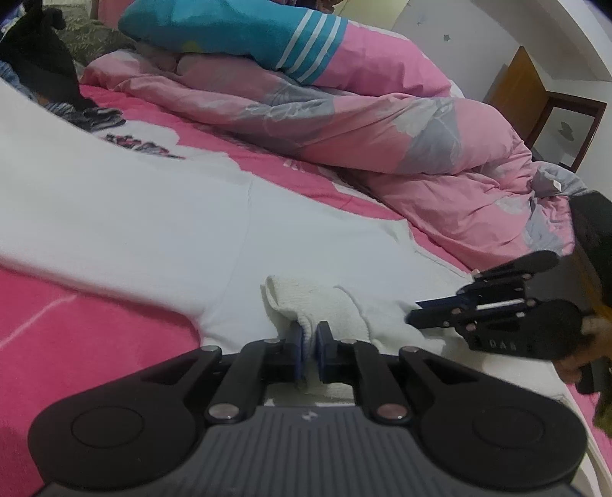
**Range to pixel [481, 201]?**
0.483 m

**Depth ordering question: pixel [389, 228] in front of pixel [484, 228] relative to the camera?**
yes

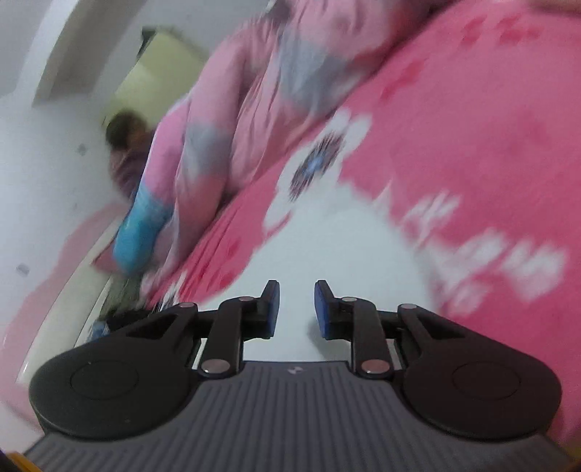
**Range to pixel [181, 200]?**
0.718 m

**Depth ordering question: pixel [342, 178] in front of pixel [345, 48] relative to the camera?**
yes

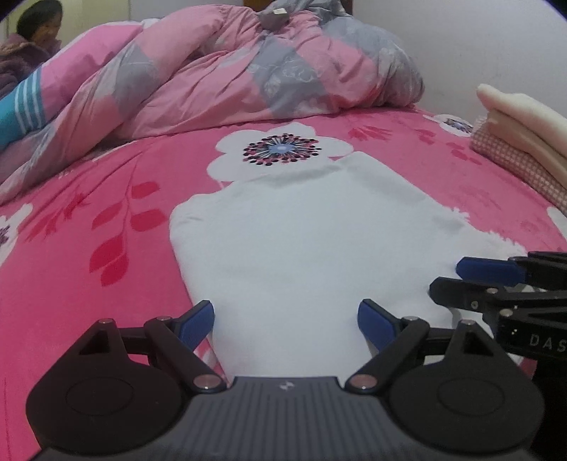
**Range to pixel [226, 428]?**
0.044 m

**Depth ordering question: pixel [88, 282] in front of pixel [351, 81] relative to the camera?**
yes

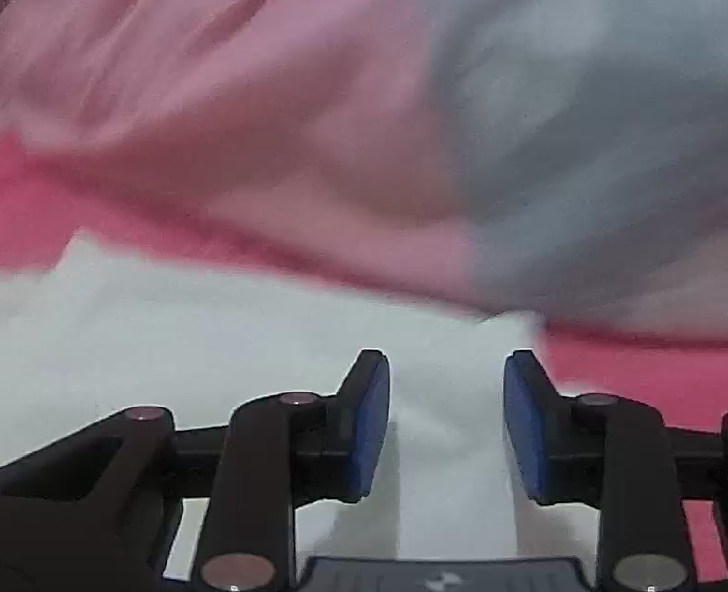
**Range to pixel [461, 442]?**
0.157 m

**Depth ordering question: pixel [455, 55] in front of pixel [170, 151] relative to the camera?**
yes

